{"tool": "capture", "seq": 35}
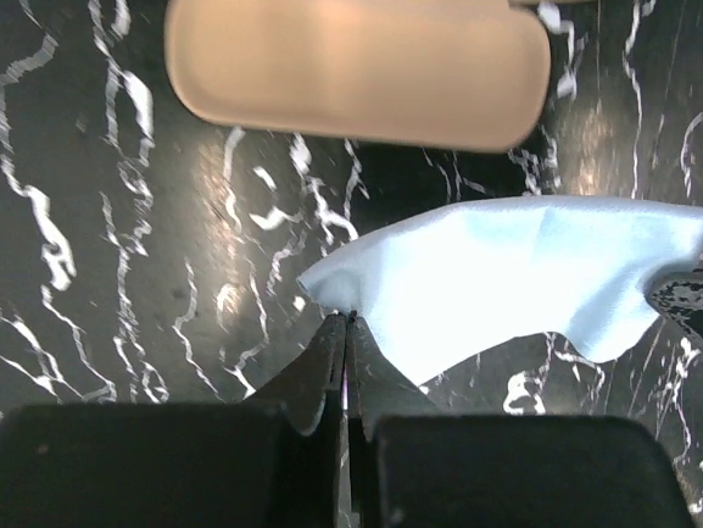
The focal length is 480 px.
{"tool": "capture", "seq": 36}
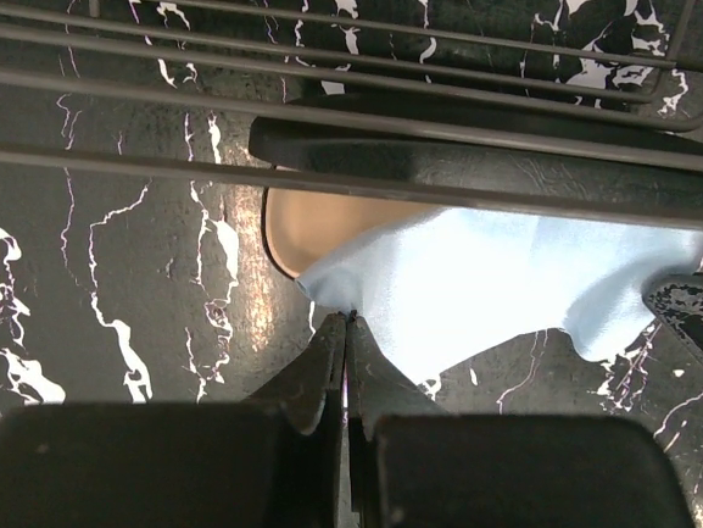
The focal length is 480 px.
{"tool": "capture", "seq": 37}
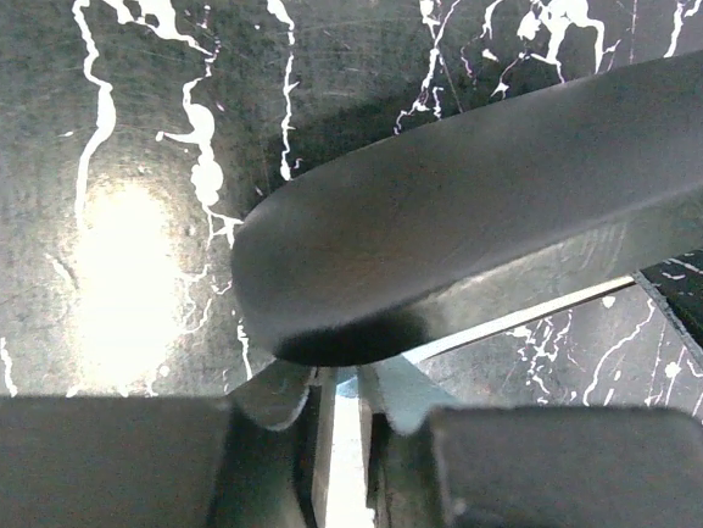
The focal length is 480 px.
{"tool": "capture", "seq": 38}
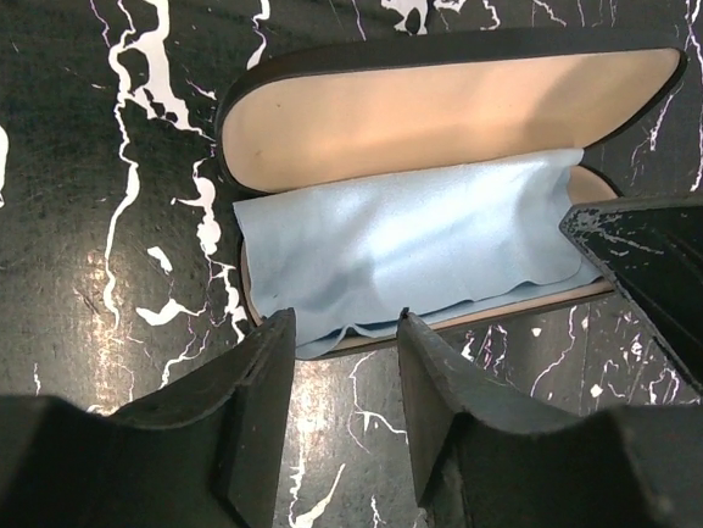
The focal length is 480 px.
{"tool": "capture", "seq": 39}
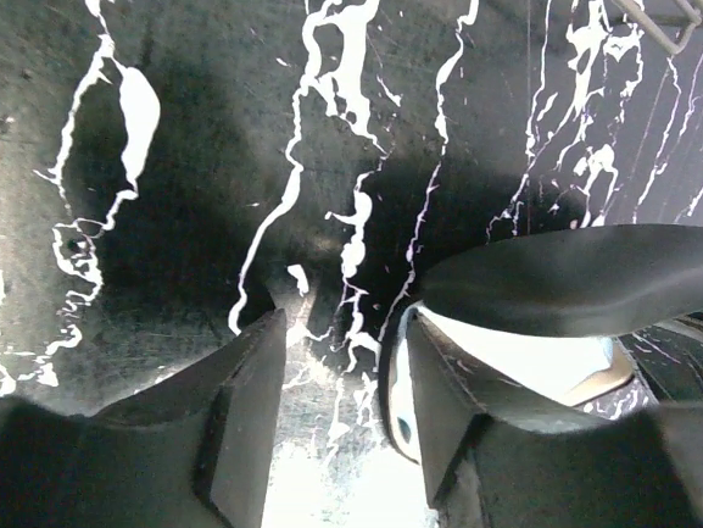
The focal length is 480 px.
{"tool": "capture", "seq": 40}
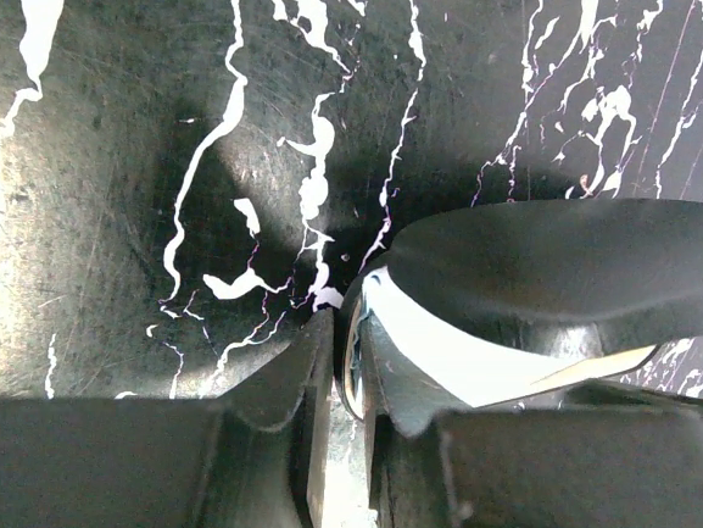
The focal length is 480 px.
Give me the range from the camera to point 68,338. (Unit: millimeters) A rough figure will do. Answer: I'd estimate 121 mm.
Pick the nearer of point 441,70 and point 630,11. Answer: Point 441,70 is nearer.
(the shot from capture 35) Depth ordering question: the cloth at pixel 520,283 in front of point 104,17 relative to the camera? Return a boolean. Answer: true
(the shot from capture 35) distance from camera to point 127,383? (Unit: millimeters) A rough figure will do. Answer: Maybe 266 mm.
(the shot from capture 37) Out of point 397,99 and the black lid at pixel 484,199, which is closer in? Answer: Going with the black lid at pixel 484,199.
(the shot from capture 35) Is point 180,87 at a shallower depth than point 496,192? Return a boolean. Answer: true
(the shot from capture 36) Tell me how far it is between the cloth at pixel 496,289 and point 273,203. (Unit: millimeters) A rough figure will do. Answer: It's about 90 mm.
